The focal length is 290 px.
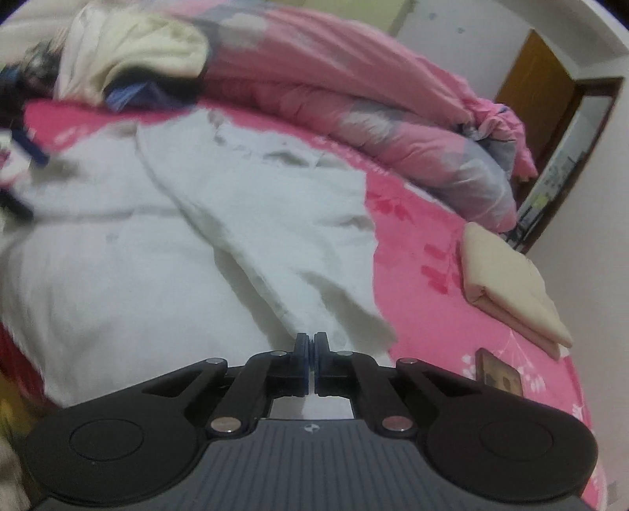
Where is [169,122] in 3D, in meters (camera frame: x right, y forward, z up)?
(-0.250, 0.423, 0.259)

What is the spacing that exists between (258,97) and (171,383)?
808 millimetres

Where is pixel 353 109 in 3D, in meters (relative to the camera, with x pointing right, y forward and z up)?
(0.106, 0.680, 0.419)

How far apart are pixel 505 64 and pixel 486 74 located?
0.221 m

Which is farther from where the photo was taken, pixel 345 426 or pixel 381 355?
pixel 381 355

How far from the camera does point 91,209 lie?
0.659ft

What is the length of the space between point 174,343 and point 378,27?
8.113 ft

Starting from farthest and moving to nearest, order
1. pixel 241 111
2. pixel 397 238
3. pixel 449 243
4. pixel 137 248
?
pixel 241 111 → pixel 449 243 → pixel 397 238 → pixel 137 248

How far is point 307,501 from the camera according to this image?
3.9cm

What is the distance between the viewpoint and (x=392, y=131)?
686 millimetres

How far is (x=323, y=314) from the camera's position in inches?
8.76

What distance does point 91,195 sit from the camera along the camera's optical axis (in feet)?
0.700

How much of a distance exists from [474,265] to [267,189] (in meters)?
0.331

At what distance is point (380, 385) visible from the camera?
0.261ft

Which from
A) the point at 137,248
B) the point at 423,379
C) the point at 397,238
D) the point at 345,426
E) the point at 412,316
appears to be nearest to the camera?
the point at 345,426

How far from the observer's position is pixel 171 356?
0.517 feet

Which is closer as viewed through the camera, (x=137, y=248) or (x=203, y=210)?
(x=137, y=248)

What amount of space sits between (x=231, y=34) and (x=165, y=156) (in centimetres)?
48.8

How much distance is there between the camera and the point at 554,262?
1.334 meters

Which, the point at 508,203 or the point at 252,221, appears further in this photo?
the point at 508,203

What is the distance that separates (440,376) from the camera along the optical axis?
8.3cm

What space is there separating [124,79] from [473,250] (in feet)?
2.340

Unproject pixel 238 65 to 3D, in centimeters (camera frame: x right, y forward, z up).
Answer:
(-18.6, 59.5, 51.7)
